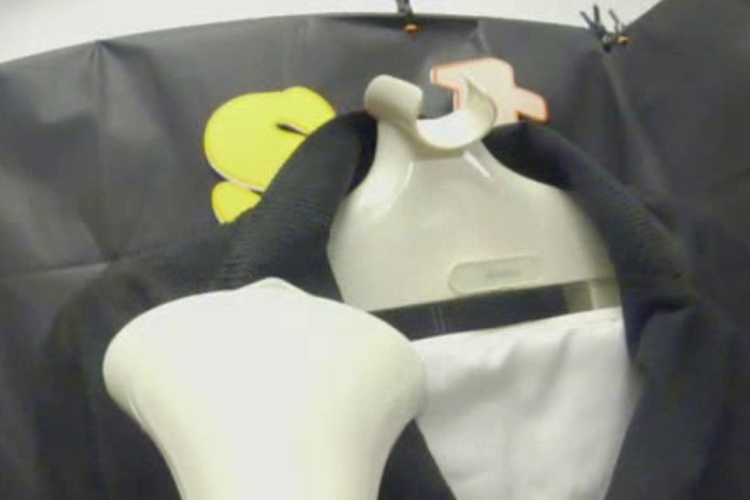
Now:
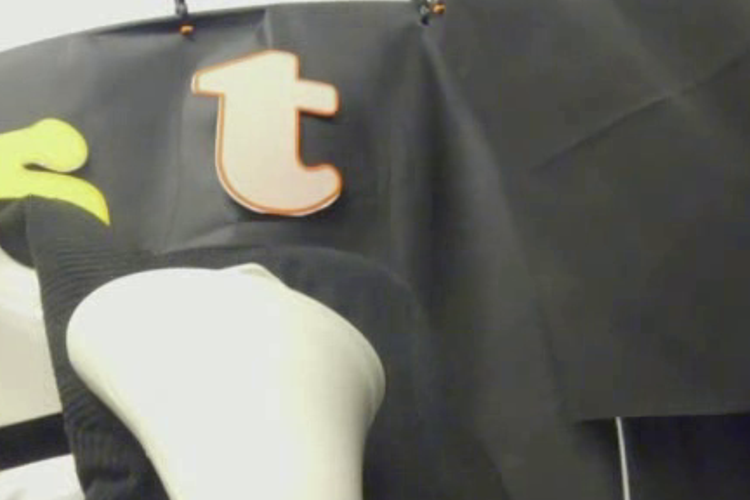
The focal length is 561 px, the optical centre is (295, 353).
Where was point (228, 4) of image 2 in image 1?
[441, 10]
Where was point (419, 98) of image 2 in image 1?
[603, 116]
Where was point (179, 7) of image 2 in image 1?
[402, 6]
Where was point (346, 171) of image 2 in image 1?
hidden
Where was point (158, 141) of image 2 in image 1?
hidden
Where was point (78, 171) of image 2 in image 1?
hidden
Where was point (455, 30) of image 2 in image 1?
[638, 60]
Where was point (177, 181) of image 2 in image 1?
hidden
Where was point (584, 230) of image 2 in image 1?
[749, 243]
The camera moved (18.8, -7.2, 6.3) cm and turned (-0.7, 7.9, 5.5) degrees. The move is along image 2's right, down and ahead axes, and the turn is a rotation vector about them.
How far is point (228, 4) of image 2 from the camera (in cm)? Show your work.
Match in image 1: (441, 10)
Lens distortion: too large to triangulate
Depth ≈ 70.9 cm
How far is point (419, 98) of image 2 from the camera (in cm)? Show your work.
Match in image 1: (603, 116)
Lens distortion: too large to triangulate
Depth ≈ 79.5 cm
